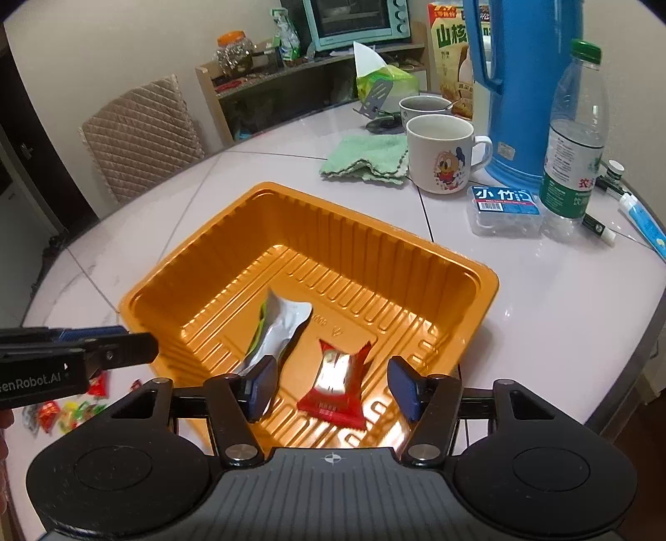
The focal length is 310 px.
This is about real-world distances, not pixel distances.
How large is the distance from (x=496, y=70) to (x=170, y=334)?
47.9 centimetres

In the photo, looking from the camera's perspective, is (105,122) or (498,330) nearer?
(498,330)

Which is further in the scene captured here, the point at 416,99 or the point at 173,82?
the point at 173,82

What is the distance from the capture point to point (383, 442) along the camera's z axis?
8.09 inches

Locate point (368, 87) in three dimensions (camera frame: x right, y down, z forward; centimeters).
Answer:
(7.5, -41.3, 54.5)

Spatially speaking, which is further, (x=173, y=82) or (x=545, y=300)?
(x=173, y=82)

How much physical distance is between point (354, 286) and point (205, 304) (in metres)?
0.162

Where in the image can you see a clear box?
(505, 210)

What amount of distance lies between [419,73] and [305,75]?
531mm

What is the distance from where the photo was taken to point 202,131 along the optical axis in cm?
122.8

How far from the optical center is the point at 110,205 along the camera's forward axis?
122.0cm

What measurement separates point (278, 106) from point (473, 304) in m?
1.420

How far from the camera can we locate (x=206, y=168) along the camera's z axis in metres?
0.562

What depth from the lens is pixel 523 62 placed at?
0.761ft

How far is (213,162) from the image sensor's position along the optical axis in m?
0.574

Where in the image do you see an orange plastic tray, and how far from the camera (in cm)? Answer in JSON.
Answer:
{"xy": [333, 232], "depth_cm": 29.2}

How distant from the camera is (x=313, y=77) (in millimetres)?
1237

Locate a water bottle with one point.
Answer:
(574,137)

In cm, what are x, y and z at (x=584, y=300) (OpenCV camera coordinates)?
(25.8, 1.4, 24.2)

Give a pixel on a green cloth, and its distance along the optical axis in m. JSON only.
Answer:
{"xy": [366, 160], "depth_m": 0.392}

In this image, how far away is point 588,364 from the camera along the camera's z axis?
0.204m

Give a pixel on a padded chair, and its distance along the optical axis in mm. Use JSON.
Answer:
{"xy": [141, 137], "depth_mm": 923}

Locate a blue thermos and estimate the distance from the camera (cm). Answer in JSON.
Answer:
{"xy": [524, 83], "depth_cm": 25.1}
